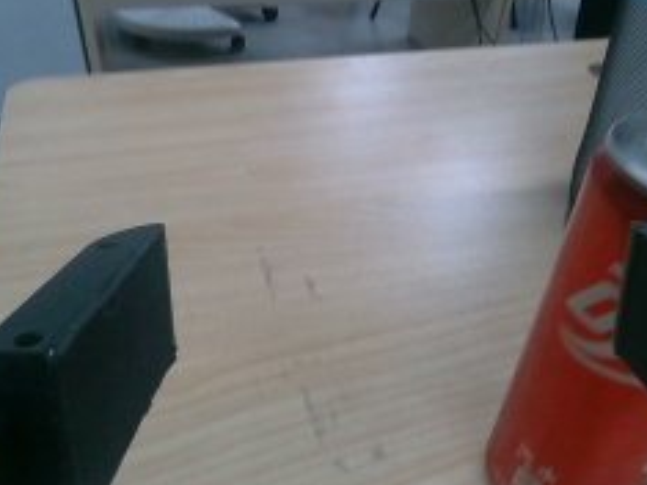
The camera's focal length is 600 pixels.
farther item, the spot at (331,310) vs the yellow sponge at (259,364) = Not in the image
the spot at (188,252) z distance from camera = 13.6 in
range to the spot at (323,37) = 91.7 in
